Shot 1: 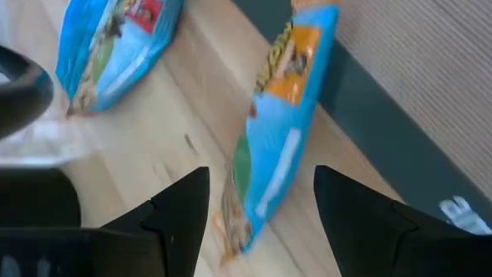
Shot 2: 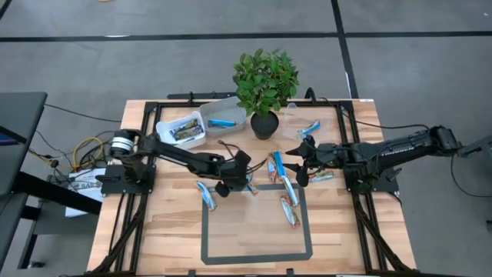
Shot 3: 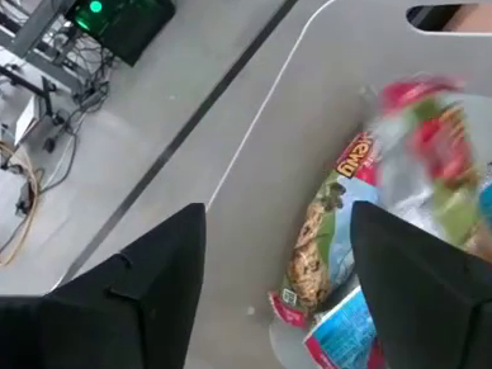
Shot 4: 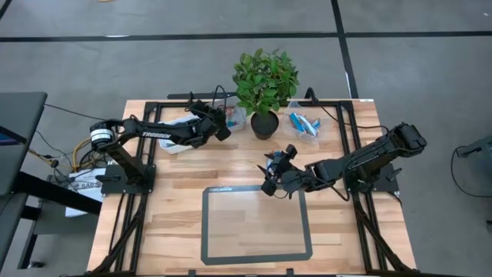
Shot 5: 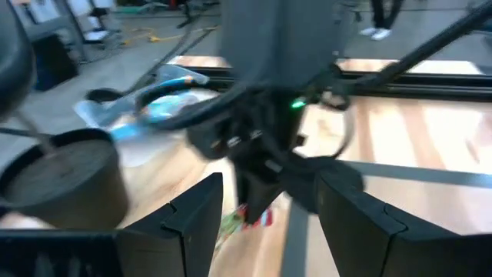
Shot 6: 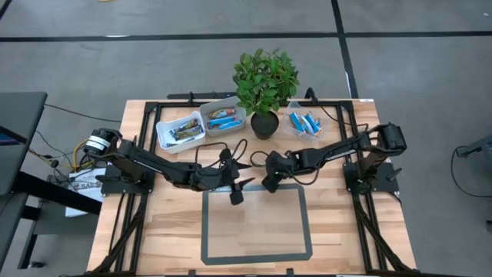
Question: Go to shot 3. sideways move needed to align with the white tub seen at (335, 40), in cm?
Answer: Right 3.8 centimetres.

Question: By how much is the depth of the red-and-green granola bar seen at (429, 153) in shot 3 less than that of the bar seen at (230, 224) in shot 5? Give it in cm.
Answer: 10.6 centimetres.

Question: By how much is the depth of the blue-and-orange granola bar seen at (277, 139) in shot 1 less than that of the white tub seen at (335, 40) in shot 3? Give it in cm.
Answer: 10.4 centimetres.

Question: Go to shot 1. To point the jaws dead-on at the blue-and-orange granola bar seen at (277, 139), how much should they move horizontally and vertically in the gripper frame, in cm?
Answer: Right 0.6 centimetres, up 1.3 centimetres.

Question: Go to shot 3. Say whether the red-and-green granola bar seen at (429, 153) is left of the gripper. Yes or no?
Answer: No.

